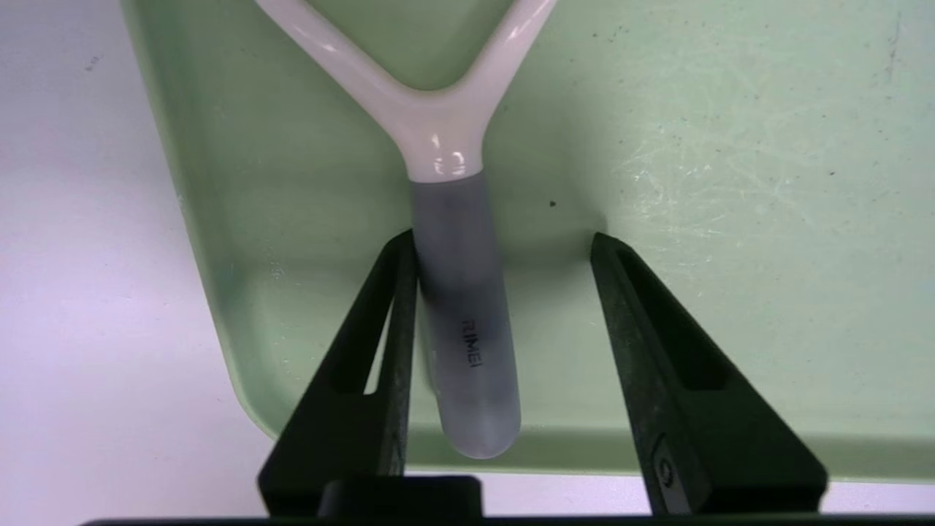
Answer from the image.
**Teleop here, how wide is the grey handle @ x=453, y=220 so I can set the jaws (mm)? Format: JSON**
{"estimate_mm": 22}

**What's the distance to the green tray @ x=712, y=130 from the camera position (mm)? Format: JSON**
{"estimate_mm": 103}

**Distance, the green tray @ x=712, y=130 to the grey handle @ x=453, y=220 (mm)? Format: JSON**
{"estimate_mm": 61}

